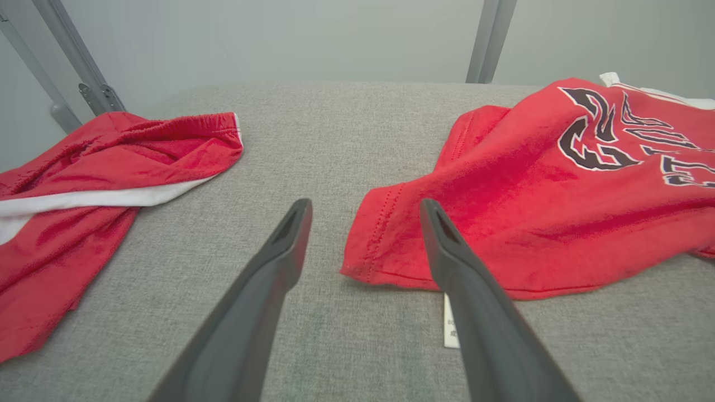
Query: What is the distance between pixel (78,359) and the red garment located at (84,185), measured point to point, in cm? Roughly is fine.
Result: 11 centimetres
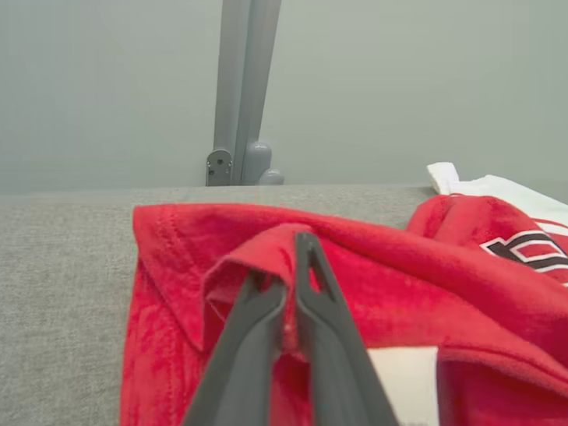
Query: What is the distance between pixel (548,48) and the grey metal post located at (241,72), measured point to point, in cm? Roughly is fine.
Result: 49 centimetres
